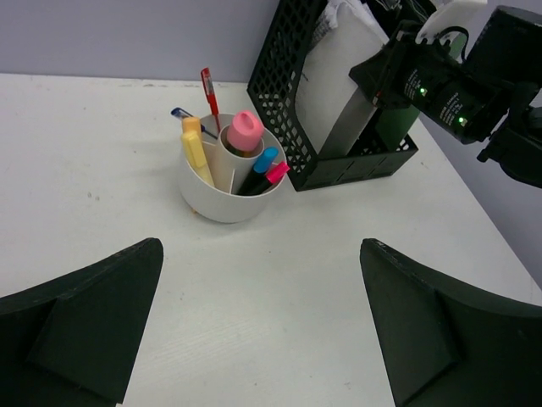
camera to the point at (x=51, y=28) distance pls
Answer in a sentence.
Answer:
Measured from the camera, the point at (x=51, y=28) is 471 mm away.
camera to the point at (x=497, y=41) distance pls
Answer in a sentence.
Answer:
Measured from the camera, the point at (x=497, y=41) is 285 mm away.
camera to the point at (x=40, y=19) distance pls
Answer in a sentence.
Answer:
Measured from the camera, the point at (x=40, y=19) is 457 mm away.
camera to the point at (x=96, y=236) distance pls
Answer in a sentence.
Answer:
Measured from the camera, the point at (x=96, y=236) is 423 mm away.
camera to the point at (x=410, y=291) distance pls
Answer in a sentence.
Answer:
Measured from the camera, the point at (x=410, y=291) is 96 mm away.
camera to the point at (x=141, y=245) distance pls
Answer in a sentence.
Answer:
Measured from the camera, the point at (x=141, y=245) is 131 mm away.
